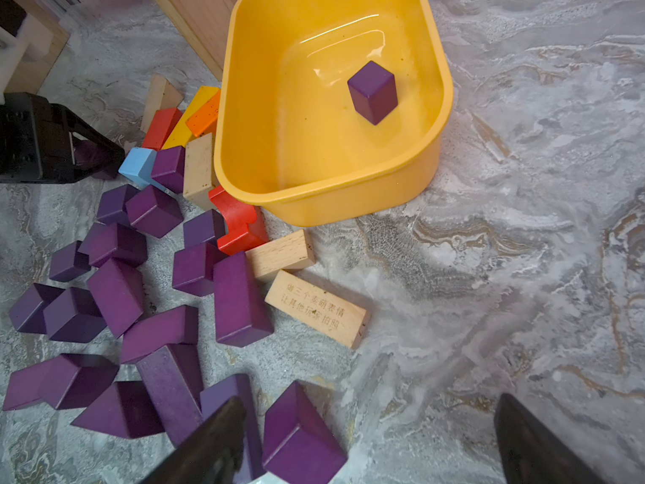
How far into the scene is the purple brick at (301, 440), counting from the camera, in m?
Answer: 0.161 m.
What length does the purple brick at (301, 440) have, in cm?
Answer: Around 5.6 cm, longest side.
